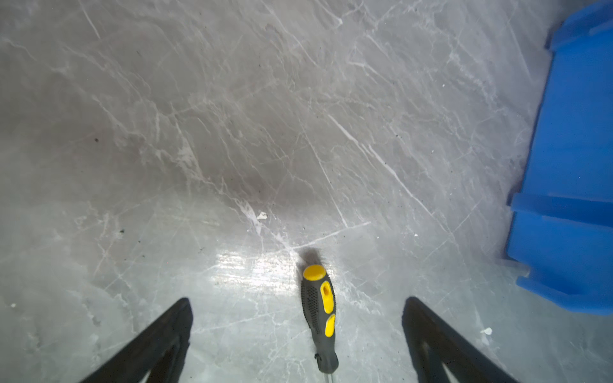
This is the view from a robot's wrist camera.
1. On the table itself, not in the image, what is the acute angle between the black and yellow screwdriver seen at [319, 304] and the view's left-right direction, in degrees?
84
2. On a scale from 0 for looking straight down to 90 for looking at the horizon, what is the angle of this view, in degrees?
12
